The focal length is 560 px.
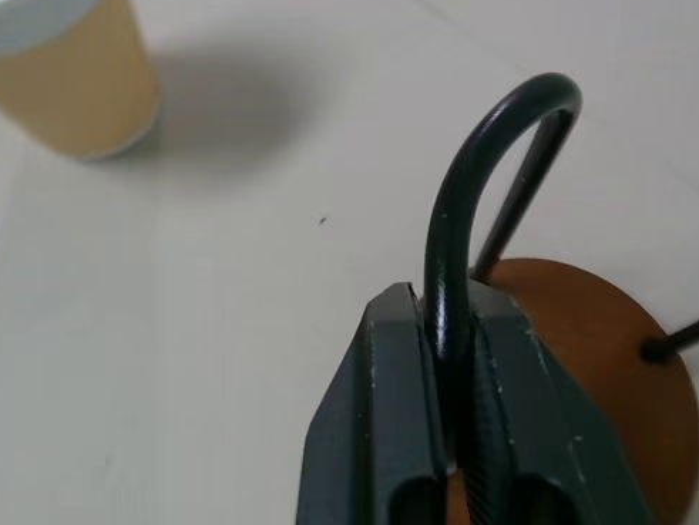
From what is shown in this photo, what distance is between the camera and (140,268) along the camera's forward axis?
8.50 inches

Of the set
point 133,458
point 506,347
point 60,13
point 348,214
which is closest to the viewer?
point 506,347

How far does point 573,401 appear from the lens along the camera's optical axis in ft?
0.212

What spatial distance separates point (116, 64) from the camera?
0.191m

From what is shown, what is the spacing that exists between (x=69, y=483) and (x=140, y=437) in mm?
25

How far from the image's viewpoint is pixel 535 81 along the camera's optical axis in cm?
8.2

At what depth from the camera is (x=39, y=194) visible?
22.7cm

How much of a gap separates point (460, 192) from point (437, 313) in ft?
0.056

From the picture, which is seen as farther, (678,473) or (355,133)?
(355,133)

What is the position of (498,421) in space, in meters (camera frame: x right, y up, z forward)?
(0.017, -0.018, 0.064)

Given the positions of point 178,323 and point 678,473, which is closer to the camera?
point 678,473

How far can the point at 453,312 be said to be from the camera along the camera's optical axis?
0.076m

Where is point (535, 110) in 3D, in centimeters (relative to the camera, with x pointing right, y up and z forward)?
(2.7, 2.2, 8.0)

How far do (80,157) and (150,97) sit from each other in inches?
1.59

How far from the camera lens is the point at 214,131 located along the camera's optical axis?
238mm

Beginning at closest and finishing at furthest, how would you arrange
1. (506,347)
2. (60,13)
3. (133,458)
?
1. (506,347)
2. (60,13)
3. (133,458)

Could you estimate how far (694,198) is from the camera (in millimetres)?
221

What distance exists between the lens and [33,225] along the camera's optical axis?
0.729 ft

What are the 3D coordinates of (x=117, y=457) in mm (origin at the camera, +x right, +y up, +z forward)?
(-77, -65, 191)

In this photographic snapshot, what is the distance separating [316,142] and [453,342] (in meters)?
0.174

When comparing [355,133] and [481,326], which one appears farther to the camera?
[355,133]

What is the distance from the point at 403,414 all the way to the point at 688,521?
167mm
